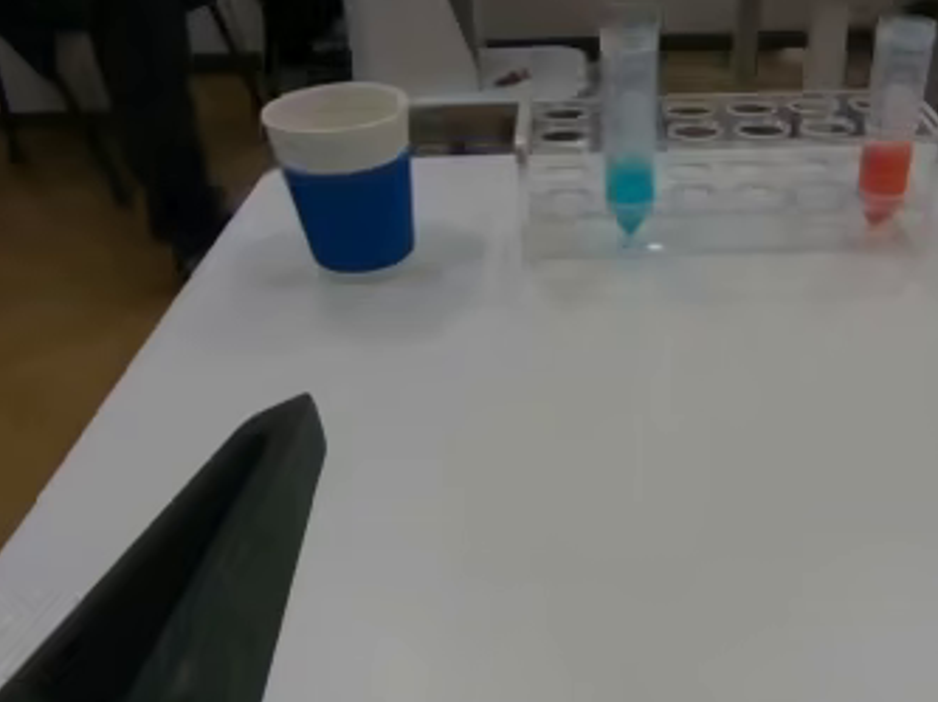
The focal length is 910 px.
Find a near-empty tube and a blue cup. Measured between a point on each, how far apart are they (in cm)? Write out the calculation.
Near-empty tube: pixel (908, 32), depth ≈ 47.3 cm
Blue cup: pixel (330, 176), depth ≈ 48.0 cm
Gap in the image plane ≈ 31.2 cm
Depth gap = 48.0 − 47.3 = 0.7 cm
Total distance = √(gap in the image plane² + depth gap²) = √(31.2² + 0.7²) = 31.2 cm
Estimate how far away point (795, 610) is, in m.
0.334
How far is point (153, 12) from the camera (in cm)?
177.7
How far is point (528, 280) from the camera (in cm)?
52.2
